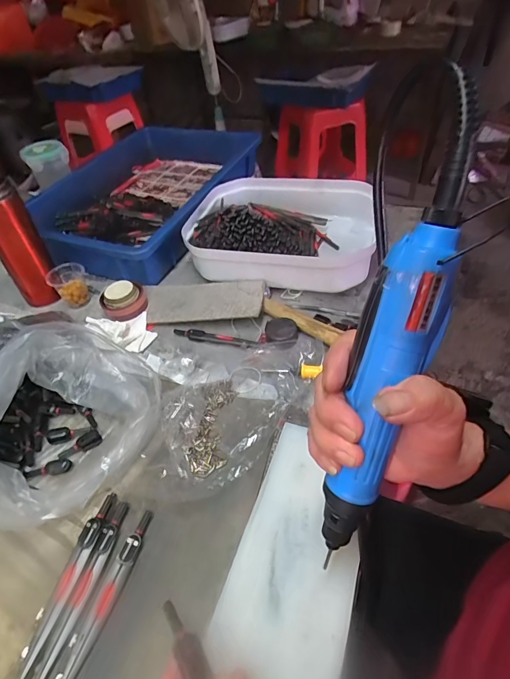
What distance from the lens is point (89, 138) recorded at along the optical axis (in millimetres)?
2048

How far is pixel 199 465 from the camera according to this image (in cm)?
38.2

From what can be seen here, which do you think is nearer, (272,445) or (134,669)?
(134,669)

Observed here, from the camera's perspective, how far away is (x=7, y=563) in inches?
13.34

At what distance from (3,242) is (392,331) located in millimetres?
527

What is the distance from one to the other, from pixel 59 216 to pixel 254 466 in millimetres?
604

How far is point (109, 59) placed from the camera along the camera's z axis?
2.211 meters

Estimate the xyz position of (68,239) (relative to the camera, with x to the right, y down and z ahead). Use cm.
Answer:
(-26.9, -14.5, 57.2)

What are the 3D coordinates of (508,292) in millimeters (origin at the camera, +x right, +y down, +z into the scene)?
(923, -171, 1448)

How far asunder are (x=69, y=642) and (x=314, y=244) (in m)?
0.545

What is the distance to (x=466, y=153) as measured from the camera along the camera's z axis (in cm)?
18.1

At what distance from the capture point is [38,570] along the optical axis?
0.333m

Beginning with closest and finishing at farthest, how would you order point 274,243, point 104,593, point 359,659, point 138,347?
point 104,593, point 359,659, point 138,347, point 274,243

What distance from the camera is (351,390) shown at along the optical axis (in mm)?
226

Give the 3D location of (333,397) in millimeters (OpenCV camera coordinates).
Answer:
(45, 33, 228)

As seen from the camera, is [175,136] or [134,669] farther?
[175,136]

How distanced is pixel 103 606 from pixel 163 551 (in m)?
0.056

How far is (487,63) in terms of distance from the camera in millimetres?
1362

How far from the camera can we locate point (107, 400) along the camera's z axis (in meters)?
0.429

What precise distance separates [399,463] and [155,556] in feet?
0.702

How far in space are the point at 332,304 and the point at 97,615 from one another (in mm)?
407

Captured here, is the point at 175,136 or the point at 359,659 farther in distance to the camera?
the point at 175,136

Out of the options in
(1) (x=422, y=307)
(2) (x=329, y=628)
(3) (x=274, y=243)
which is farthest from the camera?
(3) (x=274, y=243)
